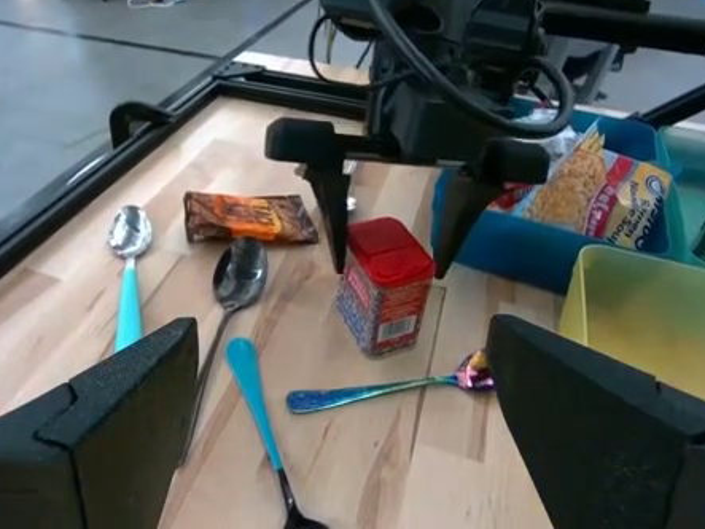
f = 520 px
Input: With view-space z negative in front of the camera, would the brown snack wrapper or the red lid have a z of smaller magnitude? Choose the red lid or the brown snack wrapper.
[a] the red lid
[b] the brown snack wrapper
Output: a
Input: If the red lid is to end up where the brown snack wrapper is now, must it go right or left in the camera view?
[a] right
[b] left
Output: b
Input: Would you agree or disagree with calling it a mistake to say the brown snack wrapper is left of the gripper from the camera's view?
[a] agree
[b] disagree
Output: b
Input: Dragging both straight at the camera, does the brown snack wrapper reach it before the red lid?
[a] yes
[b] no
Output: b
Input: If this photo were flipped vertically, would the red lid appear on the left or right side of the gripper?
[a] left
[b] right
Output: b
